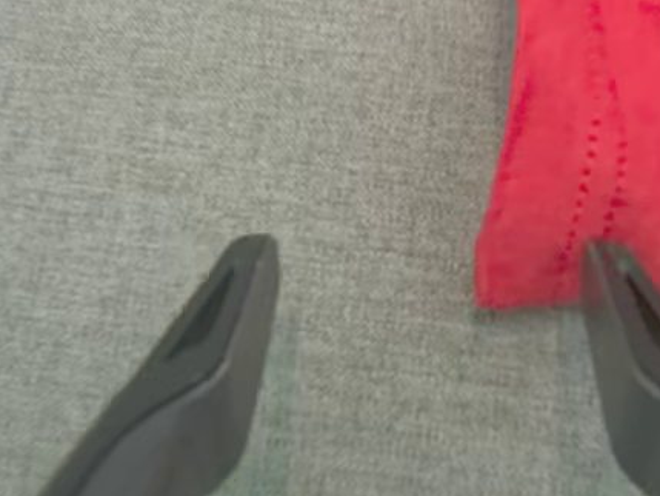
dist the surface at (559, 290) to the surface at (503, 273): 0.4 in
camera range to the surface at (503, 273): 4.3 in
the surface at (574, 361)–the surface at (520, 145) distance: 1.5 in
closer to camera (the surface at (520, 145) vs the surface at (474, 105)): The surface at (520, 145)
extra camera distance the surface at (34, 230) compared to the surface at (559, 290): 0.9 in
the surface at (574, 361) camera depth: 4.7 in
